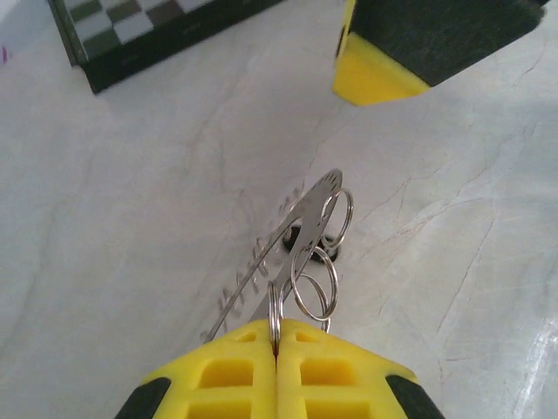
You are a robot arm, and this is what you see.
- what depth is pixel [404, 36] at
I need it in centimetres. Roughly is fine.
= 11
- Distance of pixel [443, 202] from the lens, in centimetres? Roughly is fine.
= 27
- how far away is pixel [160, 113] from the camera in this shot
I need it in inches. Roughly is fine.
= 15
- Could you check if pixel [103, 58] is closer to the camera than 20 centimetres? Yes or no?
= No.
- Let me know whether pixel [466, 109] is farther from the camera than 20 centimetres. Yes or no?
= Yes.
